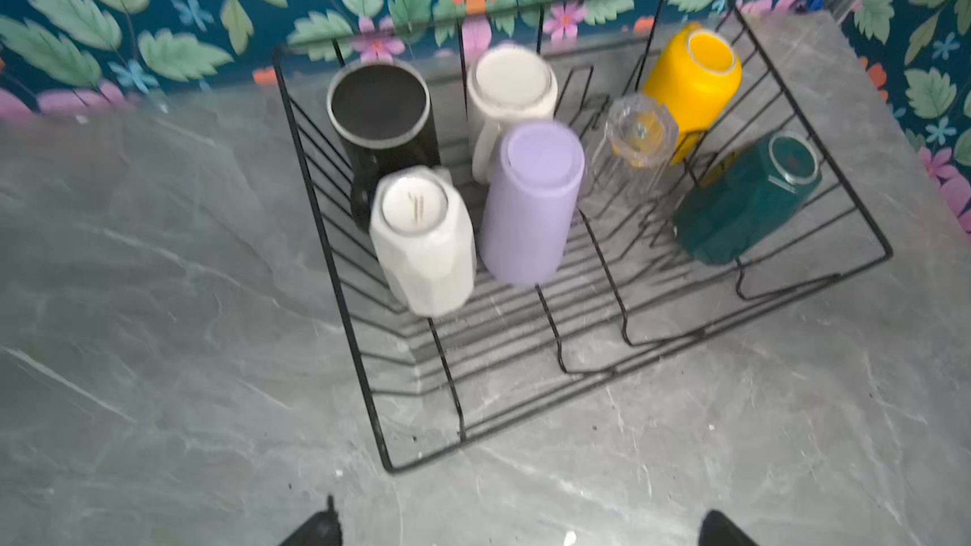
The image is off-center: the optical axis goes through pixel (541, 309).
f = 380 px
**Question:** Where is the lilac tumbler located with respect to the camera? Answer as x, y, z in meters, with axes x right, y up, z backward.
**Answer:** (0.006, 0.071, -0.267)

